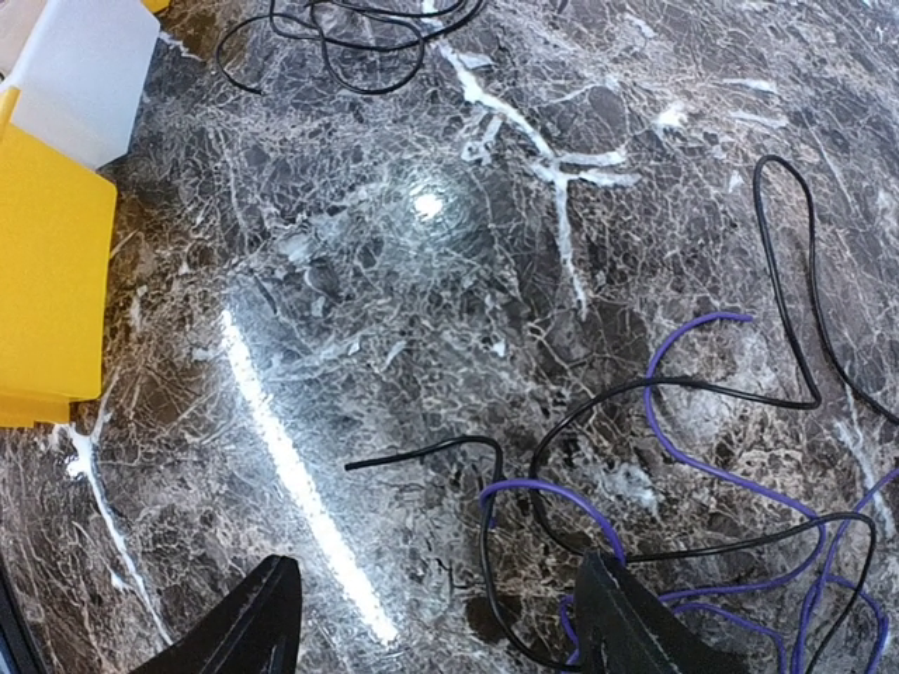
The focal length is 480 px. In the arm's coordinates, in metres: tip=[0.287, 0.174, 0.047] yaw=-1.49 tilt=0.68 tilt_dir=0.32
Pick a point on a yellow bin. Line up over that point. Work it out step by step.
Yellow bin: at (58, 207)
Spot straight below the gripper: (463, 546)
Gap right in the image ≈ -0.157 m
Gap up in the image ≈ 0.117 m
Image right, in the arm's axes = (cos(yaw), sin(yaw)) = (cos(-1.49), sin(-1.49)) = (0.081, -0.997)
Image up, in the arm's axes = (-sin(yaw), cos(yaw)) = (0.997, 0.081)
Move = gap right * image right + gap up * image up = -0.157 * (0.081, -0.997) + 0.117 * (0.997, 0.081) = (0.104, 0.166) m
Goal = tip + move = (0.287, 0.174) + (0.104, 0.166) = (0.391, 0.340) m
Length of the move = sqrt(0.104^2 + 0.166^2) = 0.196 m
Already lined up (within 0.02 m)? 0.196 >= 0.02, so no
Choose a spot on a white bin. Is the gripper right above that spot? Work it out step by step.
White bin: at (76, 56)
Spot straight below the gripper: (463, 546)
Gap right in the image ≈ -0.162 m
Gap up in the image ≈ 0.190 m
Image right, in the arm's axes = (cos(yaw), sin(yaw)) = (cos(-1.49), sin(-1.49)) = (0.081, -0.997)
Image up, in the arm's axes = (-sin(yaw), cos(yaw)) = (0.997, 0.081)
Move = gap right * image right + gap up * image up = -0.162 * (0.081, -0.997) + 0.190 * (0.997, 0.081) = (0.176, 0.177) m
Goal = tip + move = (0.287, 0.174) + (0.176, 0.177) = (0.463, 0.351) m
Length of the move = sqrt(0.176^2 + 0.177^2) = 0.250 m
Lined up (within 0.02 m)? 0.250 >= 0.02, so no
